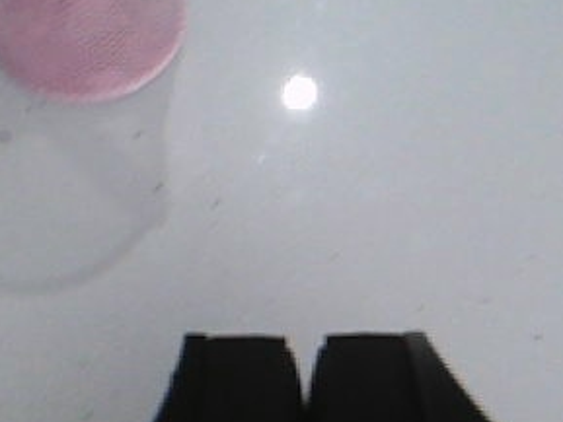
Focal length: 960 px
How far from the camera would you say pixel [205, 228] is in centimeters? Round it. 37
How far from the camera would you say pixel [277, 282] is in centimeters? Round it. 36
How far from the camera would you say pixel [371, 259] is in centimeters? Round it. 36
How far from the camera would you say pixel [6, 271] is in centimeters? Round it. 35
